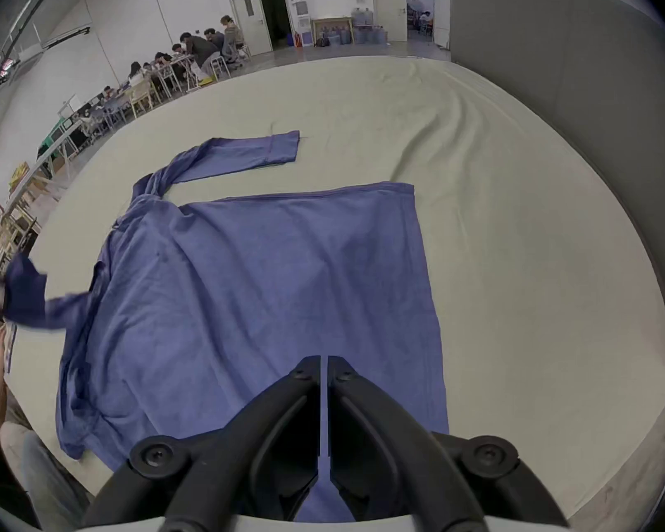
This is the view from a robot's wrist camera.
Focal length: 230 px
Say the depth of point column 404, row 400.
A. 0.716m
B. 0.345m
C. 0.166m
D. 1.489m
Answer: C
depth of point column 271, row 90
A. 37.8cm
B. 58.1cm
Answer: B
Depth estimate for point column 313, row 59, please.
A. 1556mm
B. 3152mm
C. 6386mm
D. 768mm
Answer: B
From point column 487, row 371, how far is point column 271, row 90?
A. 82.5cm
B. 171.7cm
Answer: A
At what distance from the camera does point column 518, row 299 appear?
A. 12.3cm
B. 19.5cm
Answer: B
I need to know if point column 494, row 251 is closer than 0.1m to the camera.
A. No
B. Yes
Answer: A
